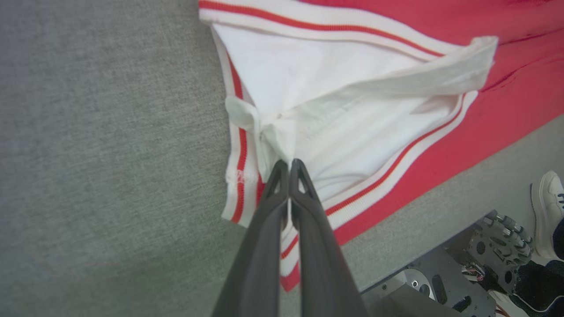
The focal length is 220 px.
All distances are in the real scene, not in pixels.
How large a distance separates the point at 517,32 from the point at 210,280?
0.270m

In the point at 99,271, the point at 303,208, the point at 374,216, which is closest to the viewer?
the point at 303,208

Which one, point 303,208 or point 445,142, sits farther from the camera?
point 445,142

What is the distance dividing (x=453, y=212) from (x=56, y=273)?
23.5cm

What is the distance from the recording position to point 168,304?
0.105m

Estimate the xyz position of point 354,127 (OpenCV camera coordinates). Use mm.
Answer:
(39, -13, 116)

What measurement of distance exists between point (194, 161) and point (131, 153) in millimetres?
28

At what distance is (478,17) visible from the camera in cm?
14.5

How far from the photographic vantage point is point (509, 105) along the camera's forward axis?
15.6 cm

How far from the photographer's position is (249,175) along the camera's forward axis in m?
0.106

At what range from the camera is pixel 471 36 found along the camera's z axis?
0.469 ft

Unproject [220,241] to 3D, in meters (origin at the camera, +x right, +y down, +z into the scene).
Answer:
(-0.032, 0.047, 0.110)

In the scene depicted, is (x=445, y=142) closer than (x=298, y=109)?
No

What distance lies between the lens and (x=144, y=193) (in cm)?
10.0

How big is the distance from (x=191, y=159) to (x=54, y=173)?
59mm

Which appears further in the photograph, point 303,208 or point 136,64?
point 136,64

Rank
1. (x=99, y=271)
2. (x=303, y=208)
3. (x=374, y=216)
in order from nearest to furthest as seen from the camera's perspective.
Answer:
(x=303, y=208)
(x=99, y=271)
(x=374, y=216)

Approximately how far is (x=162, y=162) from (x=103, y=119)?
0.032m

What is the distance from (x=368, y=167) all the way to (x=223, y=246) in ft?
0.289

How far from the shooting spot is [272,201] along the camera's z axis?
78 millimetres

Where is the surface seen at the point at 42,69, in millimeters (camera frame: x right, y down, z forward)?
(-107, -36, 90)

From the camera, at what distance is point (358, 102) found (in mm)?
116

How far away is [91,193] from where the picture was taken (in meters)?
0.095
